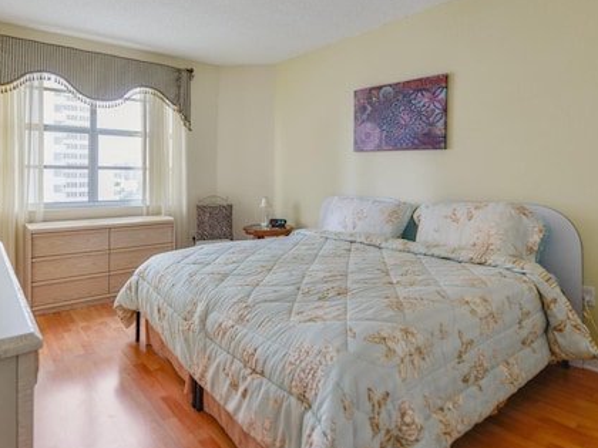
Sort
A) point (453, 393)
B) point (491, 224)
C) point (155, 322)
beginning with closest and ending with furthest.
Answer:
point (453, 393) → point (155, 322) → point (491, 224)

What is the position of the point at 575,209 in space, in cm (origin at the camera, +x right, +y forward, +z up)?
(161, 246, 10)

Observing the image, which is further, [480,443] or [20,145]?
[20,145]

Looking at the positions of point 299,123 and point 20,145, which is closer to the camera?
point 20,145

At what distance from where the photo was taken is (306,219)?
161 inches

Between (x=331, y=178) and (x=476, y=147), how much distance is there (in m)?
1.36

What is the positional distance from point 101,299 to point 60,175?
122 centimetres

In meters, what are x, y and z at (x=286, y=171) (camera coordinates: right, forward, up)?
(-0.15, 4.28, 0.59)

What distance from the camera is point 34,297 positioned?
118 inches

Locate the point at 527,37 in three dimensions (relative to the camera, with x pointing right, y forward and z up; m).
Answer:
(1.44, 2.57, 1.20)

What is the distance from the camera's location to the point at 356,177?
3.58 meters

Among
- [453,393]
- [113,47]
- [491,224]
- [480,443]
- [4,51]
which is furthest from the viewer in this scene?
[113,47]

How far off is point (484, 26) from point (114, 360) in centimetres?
326

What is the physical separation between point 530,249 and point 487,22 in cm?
156

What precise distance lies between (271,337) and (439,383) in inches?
23.4

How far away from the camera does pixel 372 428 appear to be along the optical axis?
1.14 meters

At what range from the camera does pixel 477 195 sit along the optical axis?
2850mm

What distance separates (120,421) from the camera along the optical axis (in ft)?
5.76

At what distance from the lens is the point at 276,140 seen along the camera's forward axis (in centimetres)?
438

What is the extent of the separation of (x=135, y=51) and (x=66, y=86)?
2.60 ft

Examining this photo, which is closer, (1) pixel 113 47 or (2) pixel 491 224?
(2) pixel 491 224

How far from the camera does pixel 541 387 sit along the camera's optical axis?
224cm

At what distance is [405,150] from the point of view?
10.5 feet
